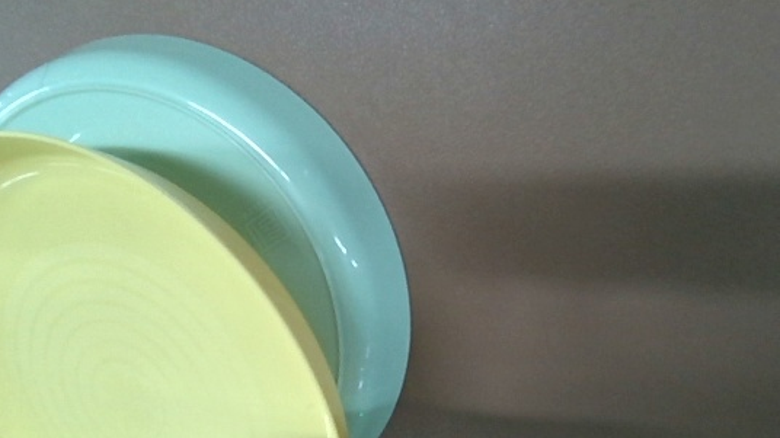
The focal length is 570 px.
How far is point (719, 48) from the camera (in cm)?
14.1
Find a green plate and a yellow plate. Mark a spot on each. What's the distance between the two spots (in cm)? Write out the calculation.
Green plate: at (281, 205), depth ≈ 17.1 cm
Yellow plate: at (109, 365), depth ≈ 18.8 cm
Difference across the image ≈ 8.0 cm
Depth difference = 18.8 - 17.1 = 1.7 cm
Straight-line distance = √(difference across the image² + depth difference²) = √(8.0² + 1.7²) = 8.2 cm
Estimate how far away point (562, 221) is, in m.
0.164
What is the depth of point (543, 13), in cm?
14.9
